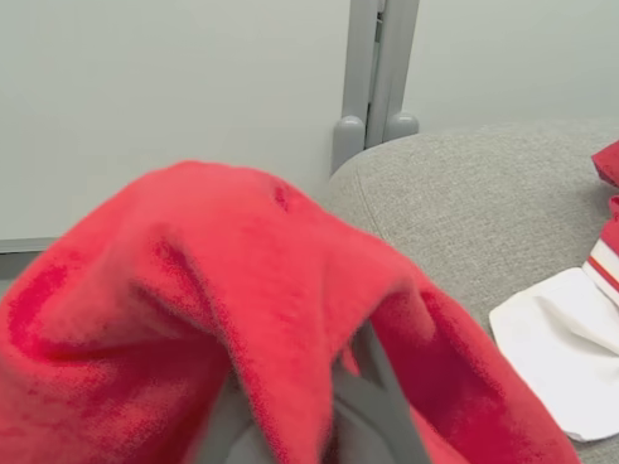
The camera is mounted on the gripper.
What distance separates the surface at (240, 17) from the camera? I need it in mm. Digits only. 669
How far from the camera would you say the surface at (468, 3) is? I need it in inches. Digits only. 27.6
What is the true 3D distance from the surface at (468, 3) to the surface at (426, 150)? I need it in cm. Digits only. 32.0
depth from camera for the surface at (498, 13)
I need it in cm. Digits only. 71.4
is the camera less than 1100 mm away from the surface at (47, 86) Yes.
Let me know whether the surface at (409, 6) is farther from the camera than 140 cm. No.
